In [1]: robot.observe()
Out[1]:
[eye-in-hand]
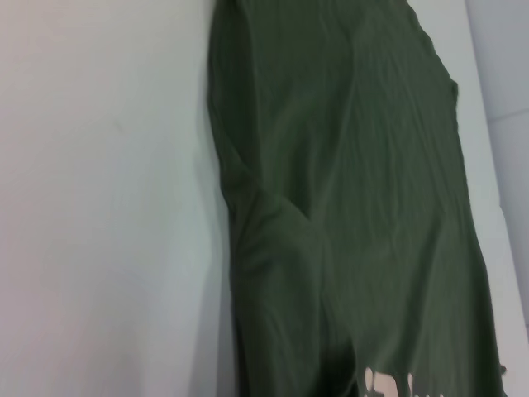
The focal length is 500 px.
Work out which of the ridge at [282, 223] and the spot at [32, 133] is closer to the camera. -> spot at [32, 133]
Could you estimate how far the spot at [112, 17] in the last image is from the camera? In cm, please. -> 21.0
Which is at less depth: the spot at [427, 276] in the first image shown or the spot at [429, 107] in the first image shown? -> spot at [427, 276] in the first image shown
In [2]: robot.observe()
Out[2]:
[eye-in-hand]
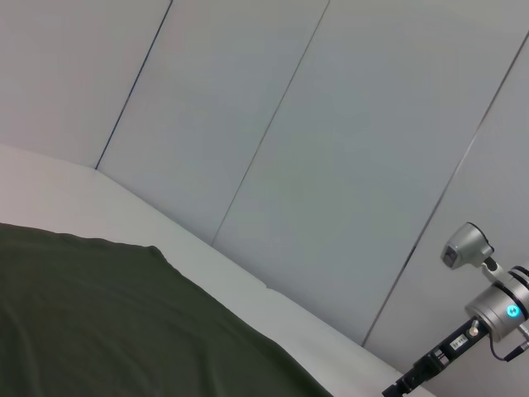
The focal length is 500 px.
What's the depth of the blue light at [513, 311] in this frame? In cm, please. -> 55.8
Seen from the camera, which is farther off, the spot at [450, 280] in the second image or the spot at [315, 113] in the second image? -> spot at [315, 113] in the second image
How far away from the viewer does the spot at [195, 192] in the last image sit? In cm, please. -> 115.1
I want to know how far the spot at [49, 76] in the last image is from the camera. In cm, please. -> 105.6
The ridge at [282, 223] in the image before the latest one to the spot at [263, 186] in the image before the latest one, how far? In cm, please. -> 2.1
